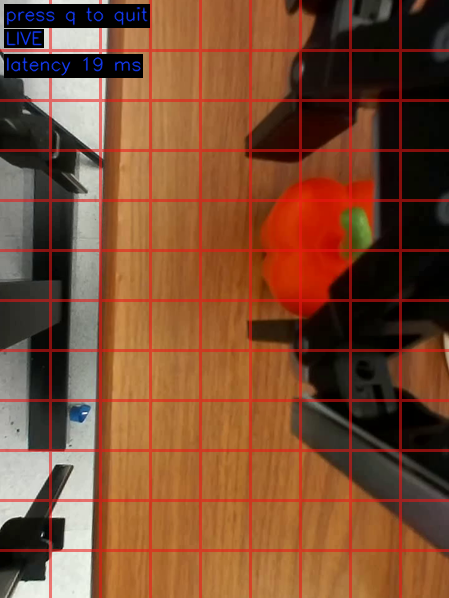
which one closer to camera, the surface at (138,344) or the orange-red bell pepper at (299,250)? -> orange-red bell pepper at (299,250)
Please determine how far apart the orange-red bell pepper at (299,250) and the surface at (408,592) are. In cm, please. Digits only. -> 18.9
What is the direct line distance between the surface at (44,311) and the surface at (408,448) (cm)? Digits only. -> 75.1
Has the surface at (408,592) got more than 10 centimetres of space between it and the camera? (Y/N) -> Y
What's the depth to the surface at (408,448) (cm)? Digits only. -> 8.6
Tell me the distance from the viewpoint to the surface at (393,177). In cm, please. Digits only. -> 9.3
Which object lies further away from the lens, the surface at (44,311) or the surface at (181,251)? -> surface at (44,311)
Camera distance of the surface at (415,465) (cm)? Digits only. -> 8.3
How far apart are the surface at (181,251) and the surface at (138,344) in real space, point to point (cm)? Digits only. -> 4.4
